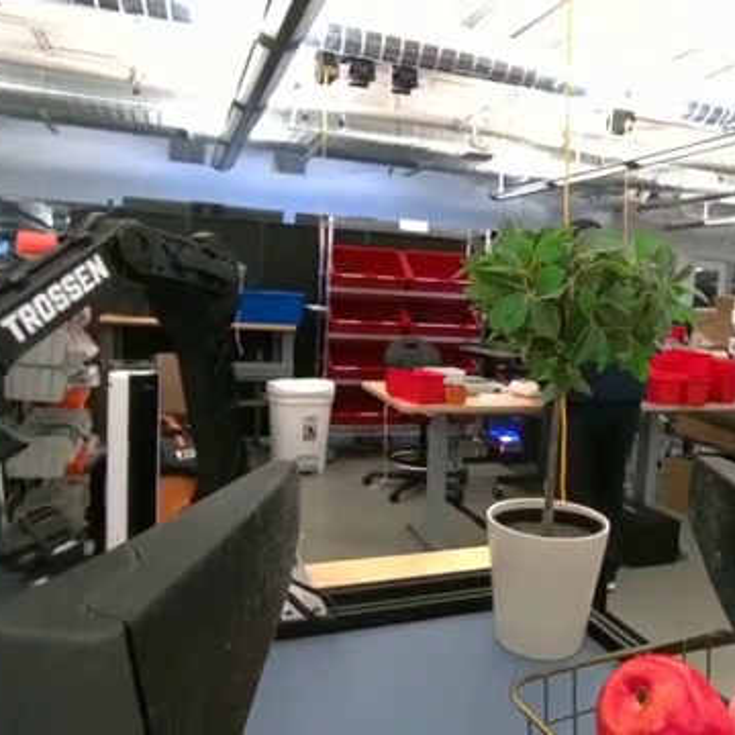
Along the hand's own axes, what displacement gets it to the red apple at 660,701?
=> Right: 0.127m, down: 0.267m and forward: 0.202m
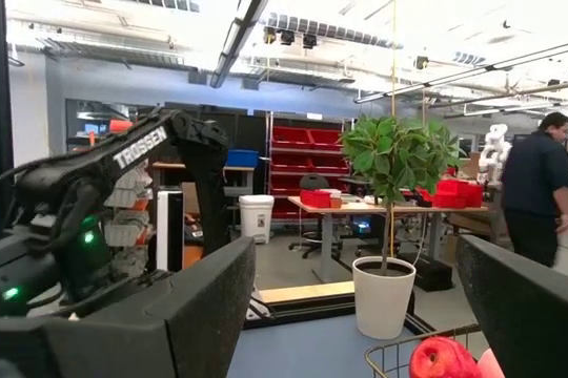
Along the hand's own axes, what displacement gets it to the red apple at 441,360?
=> Right: 0.127m, down: 0.267m and forward: 0.202m
